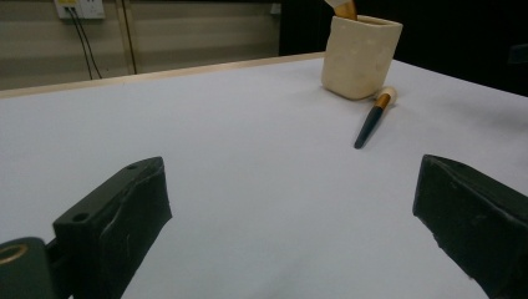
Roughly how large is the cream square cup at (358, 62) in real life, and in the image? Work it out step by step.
True size ≈ 13.8 cm
Endpoints: (350, 99), (368, 16)
Size in the image = √((368 − 350)² + (99 − 16)²) = 85 px
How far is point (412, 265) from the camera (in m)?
0.184
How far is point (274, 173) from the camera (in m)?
0.253
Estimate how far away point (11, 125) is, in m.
0.280
